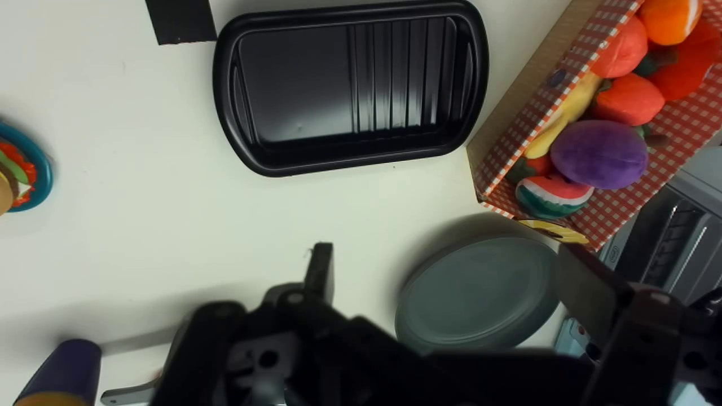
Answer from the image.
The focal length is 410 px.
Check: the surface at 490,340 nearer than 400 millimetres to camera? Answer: Nope
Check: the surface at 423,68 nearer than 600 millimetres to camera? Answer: Yep
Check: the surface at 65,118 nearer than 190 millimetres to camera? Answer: Nope
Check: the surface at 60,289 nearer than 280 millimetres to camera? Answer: Nope
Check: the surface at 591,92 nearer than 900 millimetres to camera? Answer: Yep
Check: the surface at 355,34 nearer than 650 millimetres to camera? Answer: Yep
